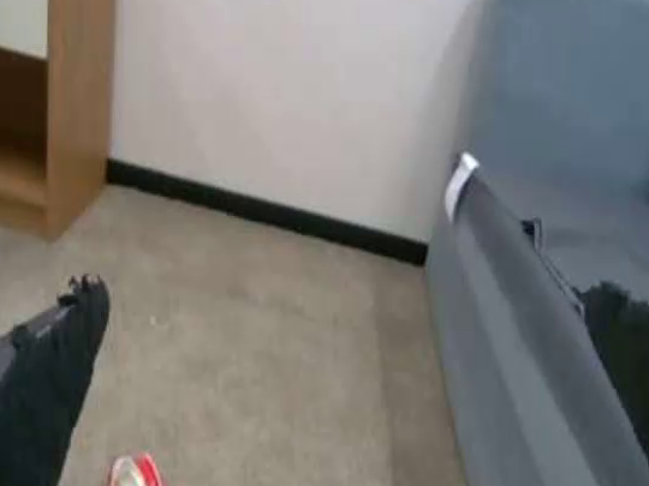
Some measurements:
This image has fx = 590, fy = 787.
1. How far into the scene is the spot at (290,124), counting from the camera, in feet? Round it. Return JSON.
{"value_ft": 5}
